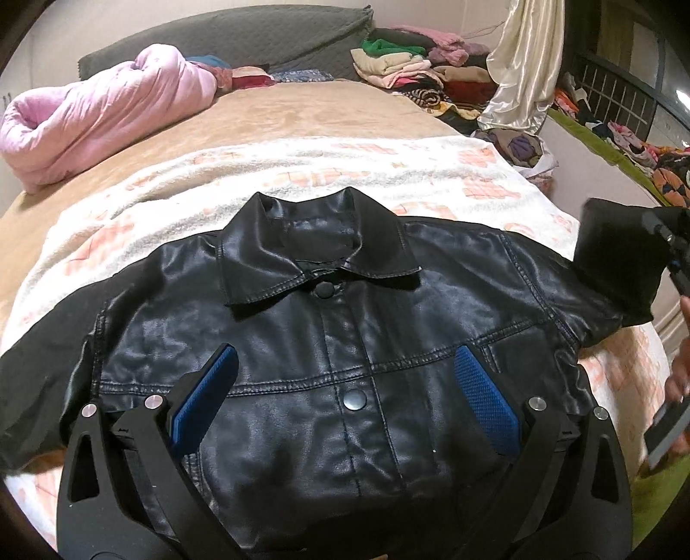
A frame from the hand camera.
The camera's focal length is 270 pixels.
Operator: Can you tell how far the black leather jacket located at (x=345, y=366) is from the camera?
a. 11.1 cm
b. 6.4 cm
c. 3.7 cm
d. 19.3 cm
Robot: d
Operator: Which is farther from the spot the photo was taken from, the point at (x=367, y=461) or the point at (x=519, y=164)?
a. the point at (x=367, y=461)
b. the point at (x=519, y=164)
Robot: b
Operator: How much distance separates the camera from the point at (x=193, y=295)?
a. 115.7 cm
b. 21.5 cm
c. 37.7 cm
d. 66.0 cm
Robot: b
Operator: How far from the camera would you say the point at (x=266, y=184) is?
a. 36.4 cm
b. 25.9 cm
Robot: a
